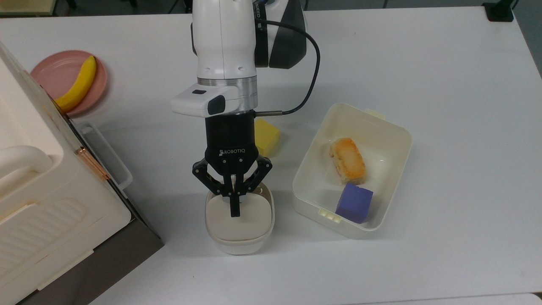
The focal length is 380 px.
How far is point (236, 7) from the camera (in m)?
0.497
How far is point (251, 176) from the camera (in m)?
0.620
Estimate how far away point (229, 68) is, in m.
0.516
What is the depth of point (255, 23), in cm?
58.0
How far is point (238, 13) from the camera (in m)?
0.499
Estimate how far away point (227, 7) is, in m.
0.493
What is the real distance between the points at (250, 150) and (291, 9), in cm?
22.9
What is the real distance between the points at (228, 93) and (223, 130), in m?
0.059
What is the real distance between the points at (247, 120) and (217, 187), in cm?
11.9
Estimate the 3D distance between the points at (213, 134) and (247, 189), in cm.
11.1
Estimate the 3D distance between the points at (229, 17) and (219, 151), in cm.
19.6
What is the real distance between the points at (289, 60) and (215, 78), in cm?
14.6
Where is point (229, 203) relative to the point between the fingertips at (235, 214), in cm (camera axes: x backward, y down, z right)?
1.5, -2.2, -0.7
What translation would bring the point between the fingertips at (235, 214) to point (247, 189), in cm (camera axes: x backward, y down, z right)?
2.3, -4.4, 2.1
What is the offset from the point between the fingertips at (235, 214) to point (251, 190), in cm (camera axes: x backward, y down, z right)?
2.1, -4.2, 2.9
